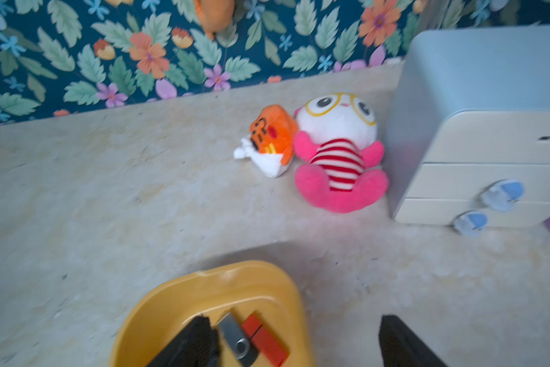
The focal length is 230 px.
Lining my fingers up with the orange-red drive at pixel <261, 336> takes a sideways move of 27 millimeters to the left.
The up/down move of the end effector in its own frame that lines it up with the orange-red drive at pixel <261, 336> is 136 millimeters down.
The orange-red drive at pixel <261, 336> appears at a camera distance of 235 millimeters.
